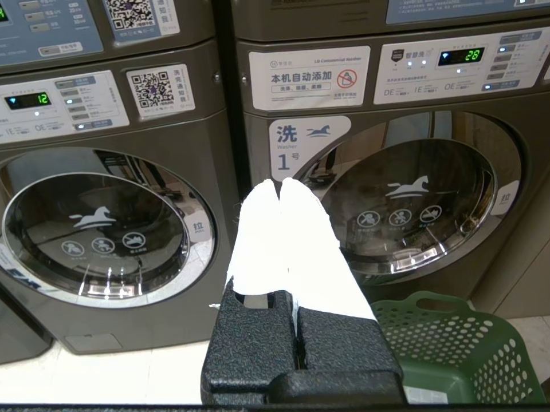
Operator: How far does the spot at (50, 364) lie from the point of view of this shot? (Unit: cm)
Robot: 120.7 centimeters.
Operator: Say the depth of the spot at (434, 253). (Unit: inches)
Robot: 39.5 inches.
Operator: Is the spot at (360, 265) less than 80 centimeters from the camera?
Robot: No.
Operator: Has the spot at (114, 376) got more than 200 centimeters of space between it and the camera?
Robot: No.
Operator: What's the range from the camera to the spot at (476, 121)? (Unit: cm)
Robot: 72.4 centimeters.
